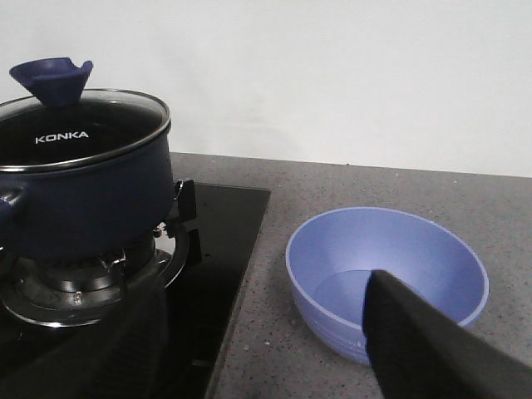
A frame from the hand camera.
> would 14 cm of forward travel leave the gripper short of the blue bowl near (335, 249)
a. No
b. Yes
b.
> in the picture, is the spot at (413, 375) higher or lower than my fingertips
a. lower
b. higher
a.
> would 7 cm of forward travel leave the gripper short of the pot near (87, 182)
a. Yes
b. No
a.
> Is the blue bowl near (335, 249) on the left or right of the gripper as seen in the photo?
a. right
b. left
a.
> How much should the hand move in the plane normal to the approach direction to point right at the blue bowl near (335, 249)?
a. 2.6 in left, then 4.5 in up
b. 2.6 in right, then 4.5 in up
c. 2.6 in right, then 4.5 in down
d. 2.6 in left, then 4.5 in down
c.
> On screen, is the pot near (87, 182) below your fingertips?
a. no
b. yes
a.
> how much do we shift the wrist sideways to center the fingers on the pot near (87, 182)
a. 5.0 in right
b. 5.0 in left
b.
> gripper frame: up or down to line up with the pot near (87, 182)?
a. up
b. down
b.
